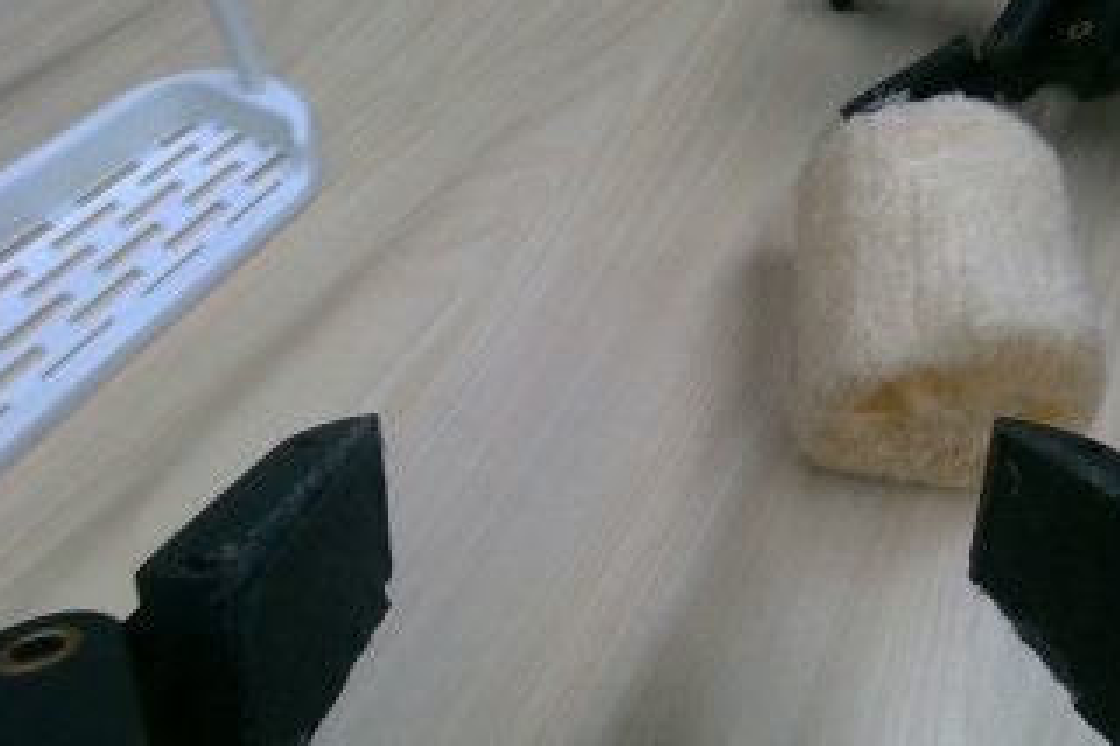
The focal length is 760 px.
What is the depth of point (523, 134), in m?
0.252
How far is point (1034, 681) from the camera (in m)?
0.160
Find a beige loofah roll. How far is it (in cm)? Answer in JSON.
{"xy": [946, 334], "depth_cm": 13.6}
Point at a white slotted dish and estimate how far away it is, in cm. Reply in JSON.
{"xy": [29, 281], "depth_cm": 20.6}
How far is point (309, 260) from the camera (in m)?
0.217
